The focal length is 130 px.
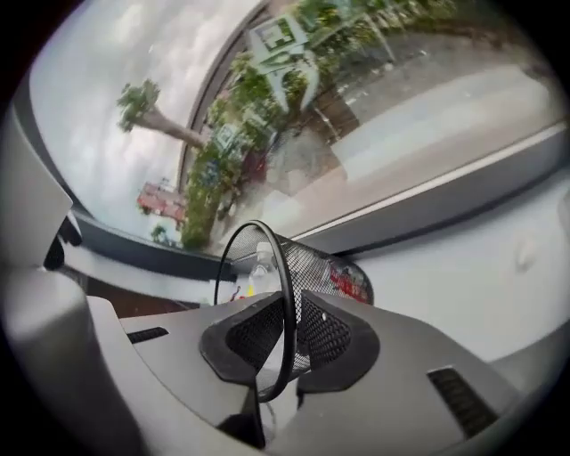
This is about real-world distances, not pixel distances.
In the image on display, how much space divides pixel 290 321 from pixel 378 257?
0.257 m

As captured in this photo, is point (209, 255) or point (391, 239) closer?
point (391, 239)

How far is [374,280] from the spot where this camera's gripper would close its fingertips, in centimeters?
25.3

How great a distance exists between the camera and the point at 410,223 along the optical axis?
19.1 cm

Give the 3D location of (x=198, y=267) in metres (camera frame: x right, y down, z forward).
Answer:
(-0.537, 0.238, 0.699)

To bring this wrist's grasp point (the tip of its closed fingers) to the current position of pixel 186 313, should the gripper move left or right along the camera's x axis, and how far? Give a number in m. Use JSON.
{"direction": "left", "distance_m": 0.052}

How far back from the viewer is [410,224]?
191 millimetres

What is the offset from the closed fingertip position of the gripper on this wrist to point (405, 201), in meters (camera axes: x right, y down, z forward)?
(0.230, -0.102, 0.098)

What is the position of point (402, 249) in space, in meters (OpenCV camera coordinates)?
(0.234, 0.045, 0.226)

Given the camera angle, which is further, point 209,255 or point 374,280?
point 209,255

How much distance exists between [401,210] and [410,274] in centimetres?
12.6

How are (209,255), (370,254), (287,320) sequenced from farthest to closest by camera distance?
1. (209,255)
2. (370,254)
3. (287,320)

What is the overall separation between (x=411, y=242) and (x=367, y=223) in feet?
0.330

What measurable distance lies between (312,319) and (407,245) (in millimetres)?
263

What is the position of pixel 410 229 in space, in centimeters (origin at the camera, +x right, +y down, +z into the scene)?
(21.5, 0.3, 18.9)

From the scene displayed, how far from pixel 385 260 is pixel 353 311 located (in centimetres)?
24.5

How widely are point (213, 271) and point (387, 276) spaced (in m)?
0.855

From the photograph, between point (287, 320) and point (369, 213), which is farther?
point (369, 213)

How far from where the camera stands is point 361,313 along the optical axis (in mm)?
67

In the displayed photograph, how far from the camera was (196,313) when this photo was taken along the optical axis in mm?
62

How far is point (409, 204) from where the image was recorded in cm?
19.8

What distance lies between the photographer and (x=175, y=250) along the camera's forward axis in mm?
643

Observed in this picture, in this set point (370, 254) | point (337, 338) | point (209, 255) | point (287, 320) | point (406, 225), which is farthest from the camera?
point (209, 255)

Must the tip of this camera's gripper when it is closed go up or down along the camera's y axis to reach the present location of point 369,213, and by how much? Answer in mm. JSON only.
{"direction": "up", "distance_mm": 84}

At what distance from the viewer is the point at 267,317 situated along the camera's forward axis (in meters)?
0.086

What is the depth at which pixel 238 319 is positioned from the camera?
0.065 metres

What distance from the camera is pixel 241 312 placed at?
2.85 inches
